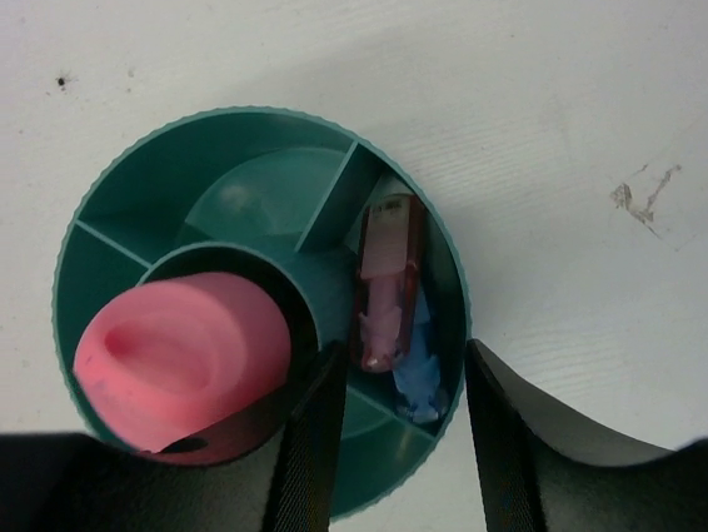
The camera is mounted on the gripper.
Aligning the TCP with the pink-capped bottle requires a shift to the left.
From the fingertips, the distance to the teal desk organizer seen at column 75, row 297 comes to 12 cm.
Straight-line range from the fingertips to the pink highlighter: 3 cm.
